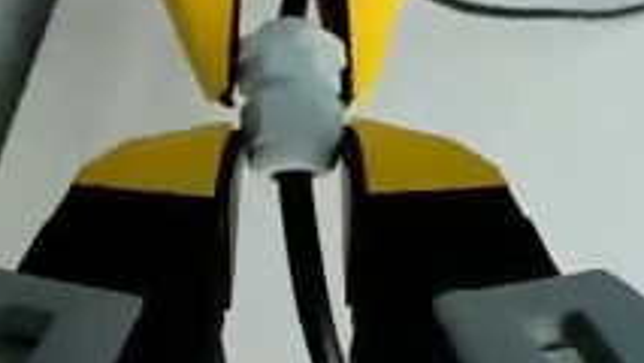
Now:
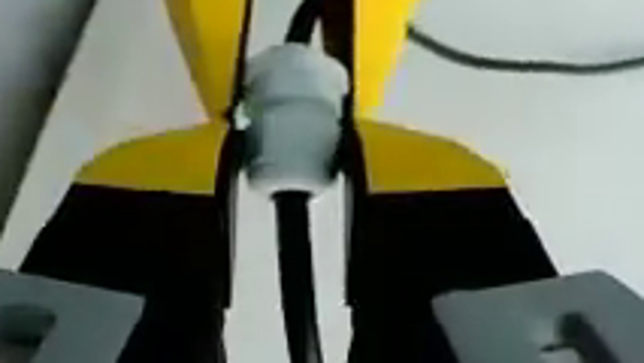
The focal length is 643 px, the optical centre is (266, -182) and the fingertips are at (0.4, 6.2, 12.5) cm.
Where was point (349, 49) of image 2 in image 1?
[345, 23]
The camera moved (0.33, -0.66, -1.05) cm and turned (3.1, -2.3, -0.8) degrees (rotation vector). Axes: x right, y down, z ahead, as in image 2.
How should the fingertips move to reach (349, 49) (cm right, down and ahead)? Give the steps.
In image 1: (345, 23)
Lens distortion: small
With the camera's turn undone = (345, 23) rotated by (-3.1, 2.3, 0.8) degrees = (370, 65)
Disparity in x = 370 − 349 = 21 px
Pixels from centre = 370 − 266 = 104 px
Depth = (focal length × move right − pixels from centre × move ahead) / disparity = (643 × 0.33 − 104 × (-1.05)) / 21 = (212.19 − (-109.2)) / 21 = 321.39 / 21 = 15.3 cm
Right of the camera ≈ 2.1 cm
Down from the camera ≈ 5.8 cm
From the fingertips = (right, down, depth) − fingertips = (2.1, 5.8, 15.3) − (0.4, 6.2, 12.5) = (1.7, -0.4, 2.8) cm
Would closing now pinch that exact spot? no
